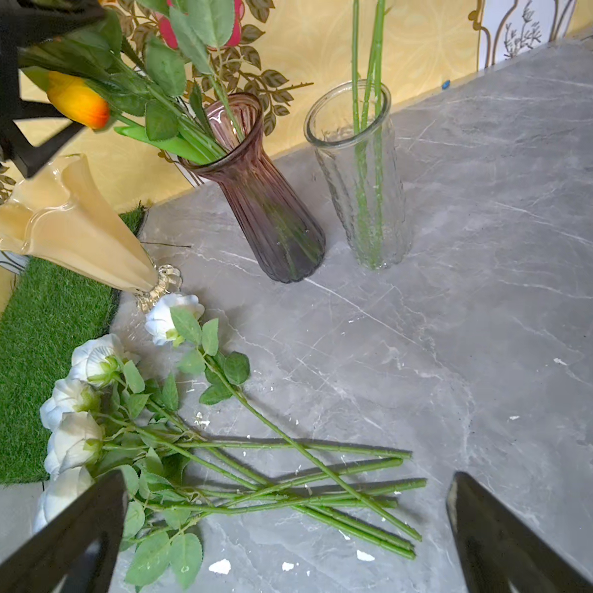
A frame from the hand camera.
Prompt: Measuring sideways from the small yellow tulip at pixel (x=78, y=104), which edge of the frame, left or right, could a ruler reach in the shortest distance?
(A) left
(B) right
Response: A

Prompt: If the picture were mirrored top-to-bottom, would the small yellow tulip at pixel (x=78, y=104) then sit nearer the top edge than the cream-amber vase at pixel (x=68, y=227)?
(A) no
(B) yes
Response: A

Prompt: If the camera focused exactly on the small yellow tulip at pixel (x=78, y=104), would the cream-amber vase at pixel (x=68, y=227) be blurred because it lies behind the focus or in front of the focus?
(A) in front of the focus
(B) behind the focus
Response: B

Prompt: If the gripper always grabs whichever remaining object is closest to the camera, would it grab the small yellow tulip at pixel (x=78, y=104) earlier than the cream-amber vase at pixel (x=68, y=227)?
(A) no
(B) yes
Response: B

